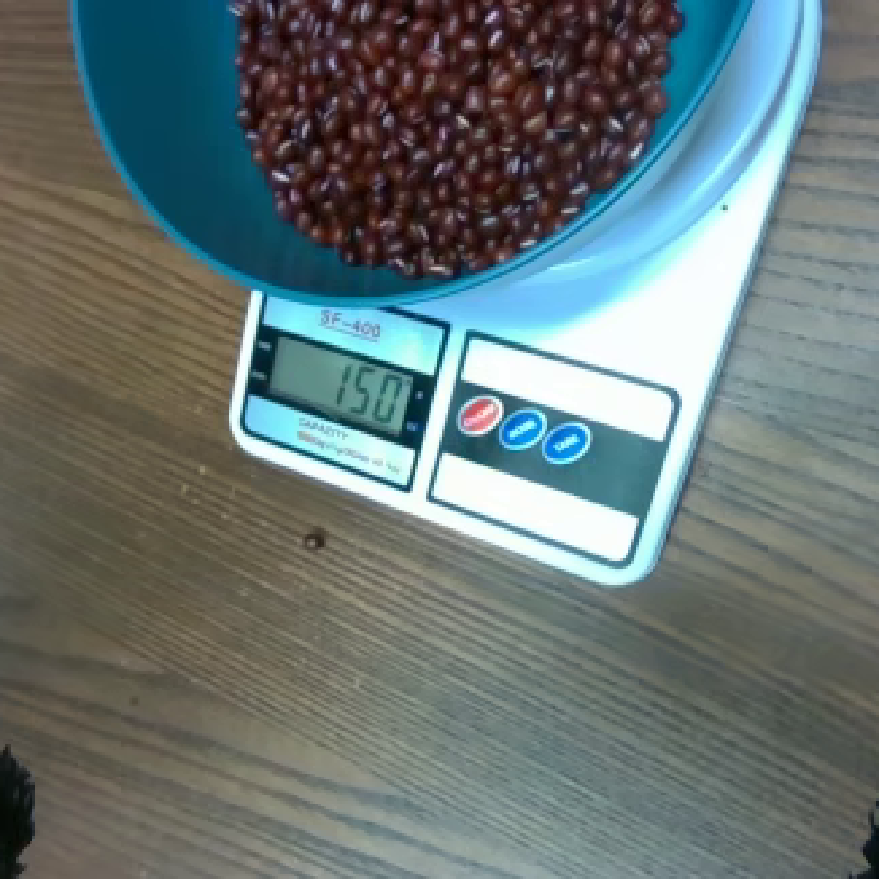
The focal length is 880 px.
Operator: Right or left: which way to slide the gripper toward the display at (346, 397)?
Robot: Going by the photo, left.
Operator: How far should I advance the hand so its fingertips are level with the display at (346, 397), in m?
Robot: The display at (346, 397) is 0.202 meters ahead.
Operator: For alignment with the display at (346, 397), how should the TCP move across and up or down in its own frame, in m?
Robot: Go 0.038 meters left and 0.024 meters down.
